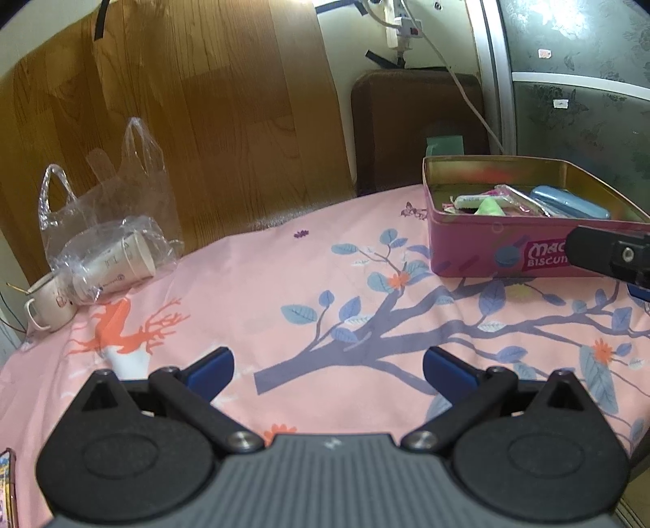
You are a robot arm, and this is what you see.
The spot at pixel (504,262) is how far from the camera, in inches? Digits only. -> 10.7
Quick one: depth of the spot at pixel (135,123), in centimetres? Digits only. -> 37.5
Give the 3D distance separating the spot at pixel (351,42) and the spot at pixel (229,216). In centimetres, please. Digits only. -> 41.8
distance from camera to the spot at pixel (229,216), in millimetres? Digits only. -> 538
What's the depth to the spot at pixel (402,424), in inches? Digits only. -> 6.9
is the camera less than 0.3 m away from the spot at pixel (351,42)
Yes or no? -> no
